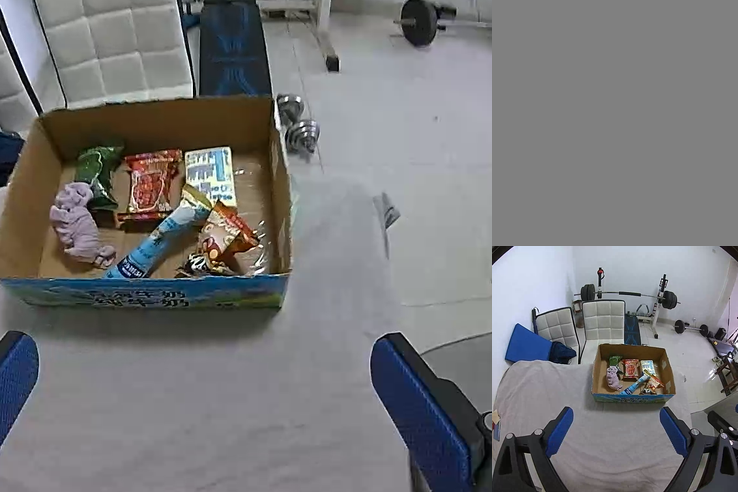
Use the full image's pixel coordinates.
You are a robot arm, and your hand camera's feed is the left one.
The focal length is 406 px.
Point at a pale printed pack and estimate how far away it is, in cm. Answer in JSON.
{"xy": [211, 172], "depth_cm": 51.7}
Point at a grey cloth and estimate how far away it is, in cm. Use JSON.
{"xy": [154, 417], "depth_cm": 40.8}
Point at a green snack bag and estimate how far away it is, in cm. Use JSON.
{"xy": [97, 170], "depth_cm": 54.0}
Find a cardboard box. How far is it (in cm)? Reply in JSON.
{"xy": [13, 194], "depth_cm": 47.8}
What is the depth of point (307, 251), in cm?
52.3
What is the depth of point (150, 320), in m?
0.475
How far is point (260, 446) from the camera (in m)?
0.386
